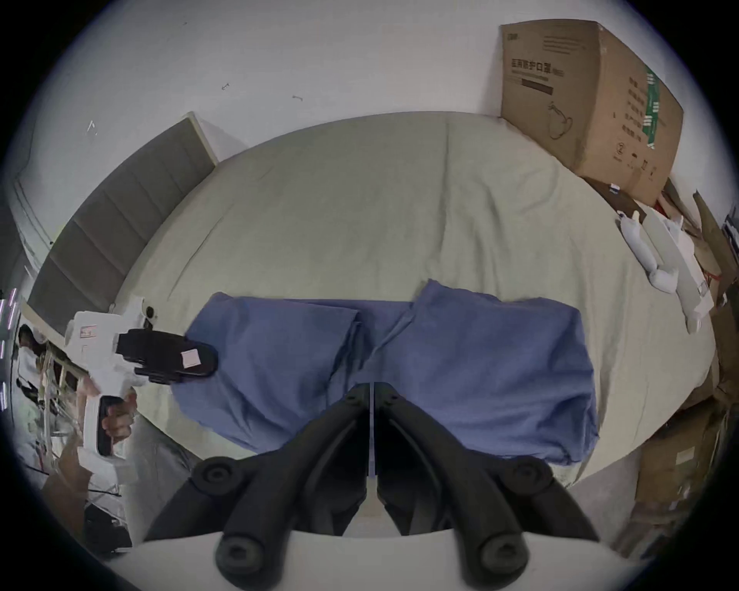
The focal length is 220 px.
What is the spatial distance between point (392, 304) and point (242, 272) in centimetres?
23.8

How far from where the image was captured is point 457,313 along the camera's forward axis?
0.197 metres

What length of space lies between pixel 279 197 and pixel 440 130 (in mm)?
522

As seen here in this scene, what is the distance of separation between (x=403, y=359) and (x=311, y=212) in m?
0.290

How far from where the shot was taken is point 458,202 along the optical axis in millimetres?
305

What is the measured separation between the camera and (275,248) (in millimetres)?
315

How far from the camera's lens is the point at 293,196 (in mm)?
398

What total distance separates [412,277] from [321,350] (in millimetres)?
126

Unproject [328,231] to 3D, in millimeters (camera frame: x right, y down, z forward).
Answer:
(-60, -97, 313)

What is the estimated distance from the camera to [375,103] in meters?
0.713

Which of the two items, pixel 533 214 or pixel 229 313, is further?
pixel 533 214

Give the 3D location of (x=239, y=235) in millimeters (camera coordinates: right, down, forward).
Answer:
(-246, -115, 360)

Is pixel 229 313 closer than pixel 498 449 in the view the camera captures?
No

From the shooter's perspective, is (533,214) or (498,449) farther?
(533,214)

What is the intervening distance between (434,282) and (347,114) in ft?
3.204

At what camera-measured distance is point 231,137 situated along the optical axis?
803 mm

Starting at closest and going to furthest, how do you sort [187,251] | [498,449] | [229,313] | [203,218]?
[498,449]
[229,313]
[187,251]
[203,218]

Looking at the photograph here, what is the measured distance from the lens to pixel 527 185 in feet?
1.046

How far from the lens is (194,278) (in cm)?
32.4

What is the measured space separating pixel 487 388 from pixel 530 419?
55 mm

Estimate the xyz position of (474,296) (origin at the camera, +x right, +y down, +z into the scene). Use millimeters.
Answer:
(107, 1, 207)

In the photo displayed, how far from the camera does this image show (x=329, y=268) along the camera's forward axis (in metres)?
0.271

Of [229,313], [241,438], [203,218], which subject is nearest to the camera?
[241,438]
